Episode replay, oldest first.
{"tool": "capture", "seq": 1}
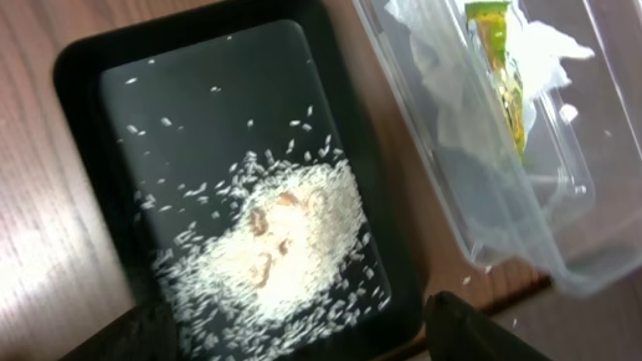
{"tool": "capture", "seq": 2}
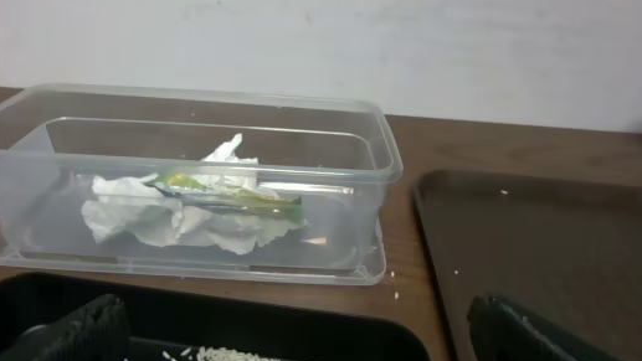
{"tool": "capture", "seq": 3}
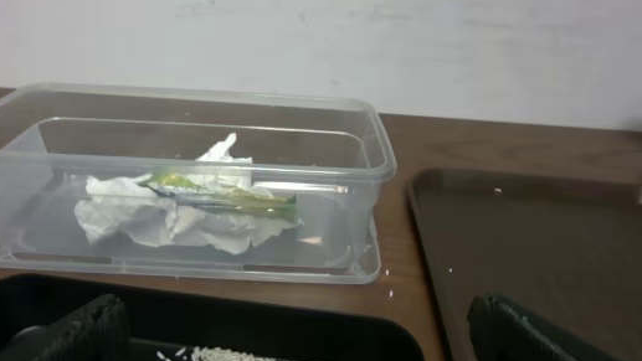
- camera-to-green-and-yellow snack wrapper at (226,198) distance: 11.1 inches.
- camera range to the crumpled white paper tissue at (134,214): 11.4 inches.
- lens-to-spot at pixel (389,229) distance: 15.2 inches.
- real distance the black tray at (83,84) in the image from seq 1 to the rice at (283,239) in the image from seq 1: 7.1 inches.
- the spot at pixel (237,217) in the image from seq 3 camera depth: 11.5 inches.
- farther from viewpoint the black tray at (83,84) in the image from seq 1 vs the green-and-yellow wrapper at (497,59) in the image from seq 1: The green-and-yellow wrapper.
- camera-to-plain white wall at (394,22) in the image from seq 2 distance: 21.6 inches.
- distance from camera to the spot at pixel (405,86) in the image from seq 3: 23.6 inches.
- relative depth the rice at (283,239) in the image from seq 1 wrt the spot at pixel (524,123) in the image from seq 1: -2.0 inches.
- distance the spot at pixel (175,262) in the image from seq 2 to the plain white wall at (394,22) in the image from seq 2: 16.7 inches.
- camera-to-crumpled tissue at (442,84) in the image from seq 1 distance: 11.3 inches.
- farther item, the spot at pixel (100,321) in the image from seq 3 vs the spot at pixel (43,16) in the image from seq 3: The spot at pixel (43,16) in the image from seq 3.
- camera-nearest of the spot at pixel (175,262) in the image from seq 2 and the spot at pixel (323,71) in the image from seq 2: The spot at pixel (175,262) in the image from seq 2.
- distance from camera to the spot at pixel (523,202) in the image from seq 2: 17.4 inches.
